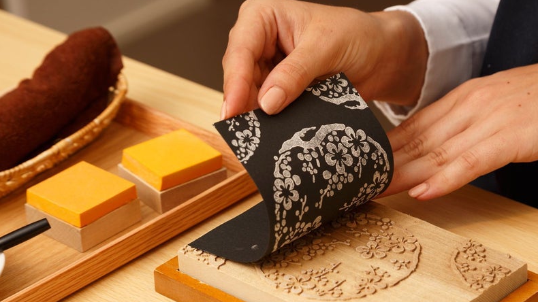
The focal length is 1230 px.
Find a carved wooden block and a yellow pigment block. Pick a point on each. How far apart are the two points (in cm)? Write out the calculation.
Carved wooden block: pixel (371, 283), depth ≈ 61.0 cm
Yellow pigment block: pixel (81, 194), depth ≈ 69.1 cm
Difference in the image plane ≈ 16.5 cm
Depth difference = 69.1 - 61.0 = 8.1 cm
Straight-line distance = sqrt(difference in the image plane^2 + depth difference^2) = sqrt(16.5^2 + 8.1^2) = 18.4 cm
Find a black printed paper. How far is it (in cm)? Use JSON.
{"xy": [303, 169], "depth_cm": 62.5}
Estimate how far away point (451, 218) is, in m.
0.717
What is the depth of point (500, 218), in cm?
71.8
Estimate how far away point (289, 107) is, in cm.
65.1
